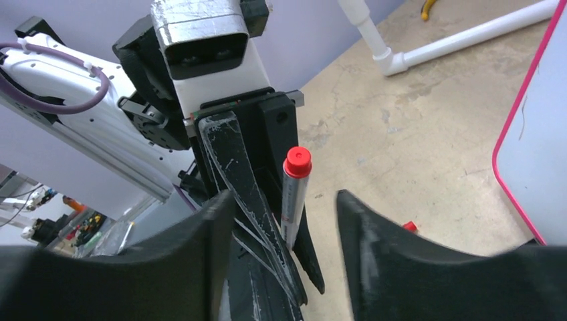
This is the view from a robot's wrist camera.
depth of the spot at pixel <529, 177>
I need it in centimeters. No need to be exact.
26 cm.

Say whether the spot at pixel <305, 14> is located less than 92 cm from the camera that shot this. Write 1 for yes and 0 for no.
1

how far between the spot at pixel <531, 196> and the spot at pixel <405, 136>
I need it in centimeters. No need to be exact.
20 cm.

Let me know the depth of the spot at pixel <32, 105>. I need it in centimeters. No need to be exact.
38 cm.

Is the spot at pixel <531, 196> farther from the camera than the spot at pixel <389, 100>, or is it the other way around?
The spot at pixel <389, 100>.

